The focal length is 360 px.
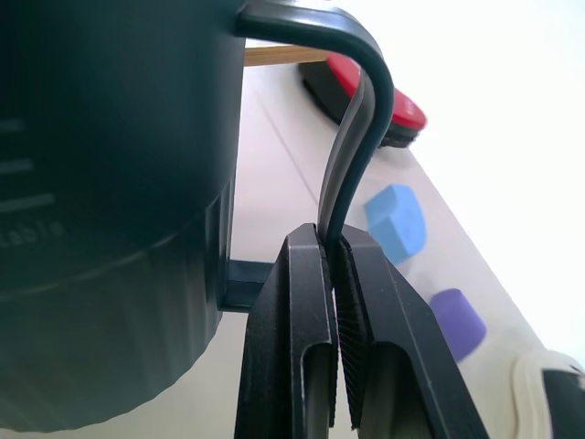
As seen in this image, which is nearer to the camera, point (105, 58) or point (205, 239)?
point (105, 58)

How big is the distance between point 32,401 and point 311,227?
0.252ft

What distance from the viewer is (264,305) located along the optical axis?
2.58 inches

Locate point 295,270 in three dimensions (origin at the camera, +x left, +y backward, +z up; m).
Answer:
(-0.002, -0.069, -0.010)

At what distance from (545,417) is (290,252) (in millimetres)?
414

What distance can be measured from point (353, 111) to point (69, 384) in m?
0.087

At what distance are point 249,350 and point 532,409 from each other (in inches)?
16.91

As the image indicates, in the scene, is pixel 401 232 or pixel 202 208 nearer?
pixel 202 208

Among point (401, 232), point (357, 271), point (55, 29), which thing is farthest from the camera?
point (401, 232)

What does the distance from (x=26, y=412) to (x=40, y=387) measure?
1.5 cm

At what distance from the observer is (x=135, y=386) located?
95mm

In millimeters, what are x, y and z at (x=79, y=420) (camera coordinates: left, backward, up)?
(55, -94, -53)

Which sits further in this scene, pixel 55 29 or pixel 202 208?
pixel 202 208

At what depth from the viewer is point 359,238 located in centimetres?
8.1

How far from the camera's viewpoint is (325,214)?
0.080 meters

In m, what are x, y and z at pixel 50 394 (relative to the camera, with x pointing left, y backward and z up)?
(0.055, -0.082, -0.041)

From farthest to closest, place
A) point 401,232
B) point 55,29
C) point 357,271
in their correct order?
point 401,232, point 357,271, point 55,29

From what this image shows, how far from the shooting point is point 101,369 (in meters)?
0.083

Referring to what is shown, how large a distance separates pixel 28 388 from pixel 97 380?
0.013 metres

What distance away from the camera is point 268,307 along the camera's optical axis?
6.5 centimetres

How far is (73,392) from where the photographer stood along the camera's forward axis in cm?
8.5

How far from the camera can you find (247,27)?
0.186ft

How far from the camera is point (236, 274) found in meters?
0.107
